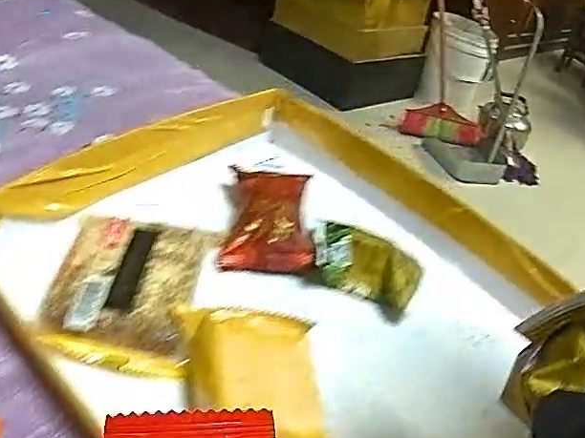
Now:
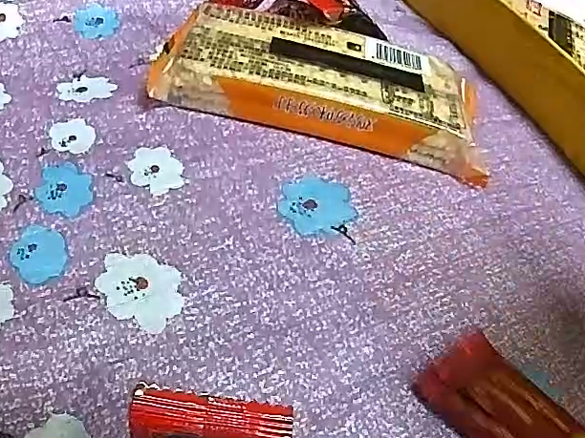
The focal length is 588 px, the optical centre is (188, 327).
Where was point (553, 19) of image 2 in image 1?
[136, 241]
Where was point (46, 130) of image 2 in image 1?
out of view
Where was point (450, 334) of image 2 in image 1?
out of view
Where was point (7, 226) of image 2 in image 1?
out of view
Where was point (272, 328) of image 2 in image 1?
out of view
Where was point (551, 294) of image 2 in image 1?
out of view
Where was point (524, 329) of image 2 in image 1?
out of view
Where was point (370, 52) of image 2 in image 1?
out of view
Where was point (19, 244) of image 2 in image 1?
out of view
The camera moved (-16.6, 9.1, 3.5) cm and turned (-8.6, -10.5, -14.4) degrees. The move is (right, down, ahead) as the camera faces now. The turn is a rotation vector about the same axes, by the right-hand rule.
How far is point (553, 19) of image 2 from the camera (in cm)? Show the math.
In image 1: (136, 241)
Lens distortion: too large to triangulate
Estimated depth ≈ 25.4 cm
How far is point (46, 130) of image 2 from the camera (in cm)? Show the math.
In image 1: out of view, so can't triangulate
Estimated depth ≈ 19.0 cm
